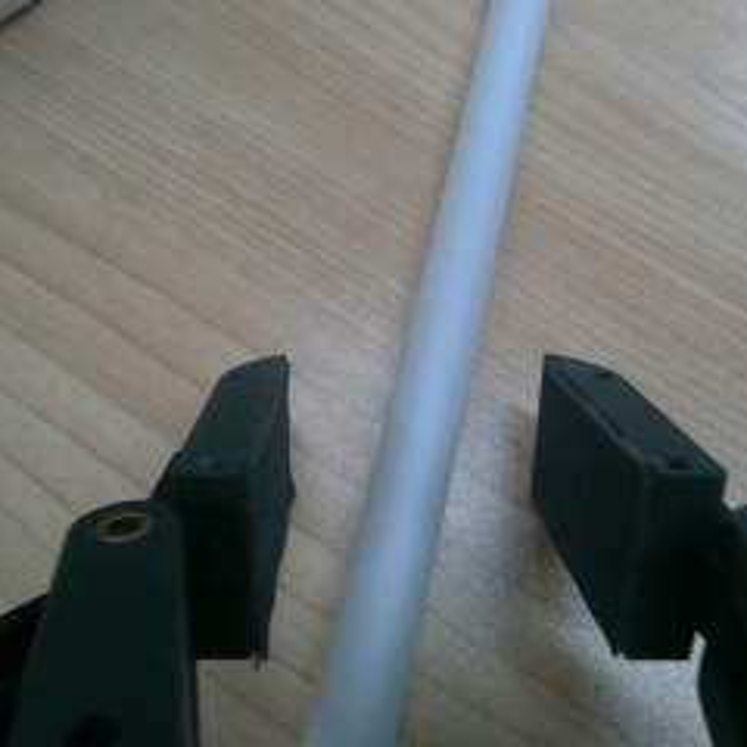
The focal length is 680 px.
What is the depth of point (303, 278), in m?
0.127
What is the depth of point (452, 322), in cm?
11.4
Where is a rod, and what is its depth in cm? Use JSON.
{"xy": [384, 599], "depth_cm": 9.9}
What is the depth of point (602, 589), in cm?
7.6
